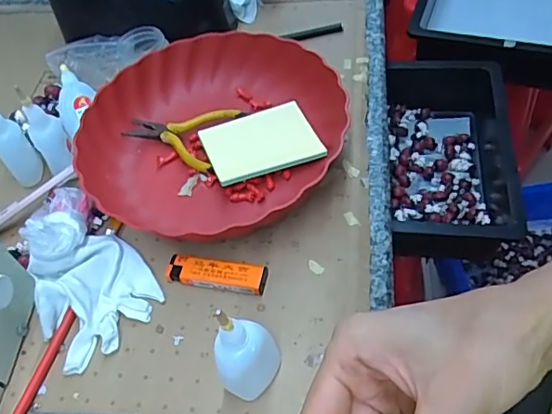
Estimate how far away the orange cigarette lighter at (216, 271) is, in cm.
42.9
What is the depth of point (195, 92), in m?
0.477
